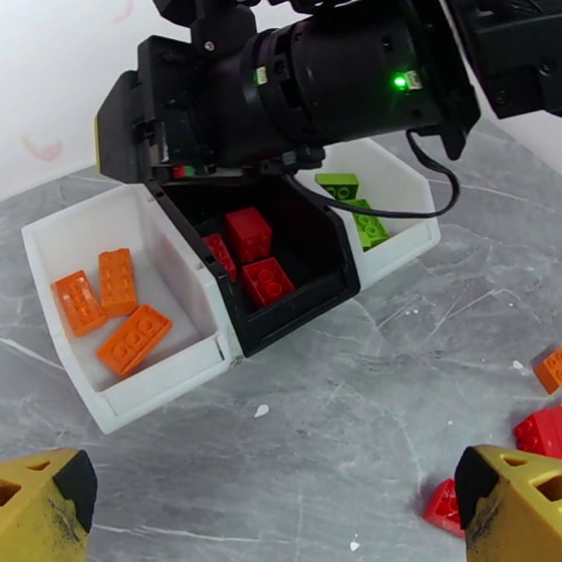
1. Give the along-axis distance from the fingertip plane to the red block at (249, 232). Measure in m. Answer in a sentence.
The gripper's remaining advance to be level with the red block at (249, 232) is 0.303 m.
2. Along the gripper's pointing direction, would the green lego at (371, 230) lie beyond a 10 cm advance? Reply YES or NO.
YES
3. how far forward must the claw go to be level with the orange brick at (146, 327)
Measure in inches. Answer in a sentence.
The remaining forward travel before the fingers are even with the orange brick at (146, 327) is 8.6 in.
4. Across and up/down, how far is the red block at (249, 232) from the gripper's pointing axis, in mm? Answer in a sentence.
To center the red block at (249, 232) on the tool axis, the gripper moves 27 mm to the left and 64 mm down.
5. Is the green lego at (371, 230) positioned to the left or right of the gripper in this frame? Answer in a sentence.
Relative to the end effector, the green lego at (371, 230) falls on the right.
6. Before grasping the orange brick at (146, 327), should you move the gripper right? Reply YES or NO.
NO
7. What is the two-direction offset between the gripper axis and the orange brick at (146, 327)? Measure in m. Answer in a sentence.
To center the orange brick at (146, 327) on the tool axis, the gripper moves 0.111 m to the left and 0.114 m down.
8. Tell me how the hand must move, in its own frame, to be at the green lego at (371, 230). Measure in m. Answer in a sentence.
The fingertips will meet the green lego at (371, 230) after a gripper-frame move of 0.099 m to the right, 0.080 m down and 0.349 m forward.
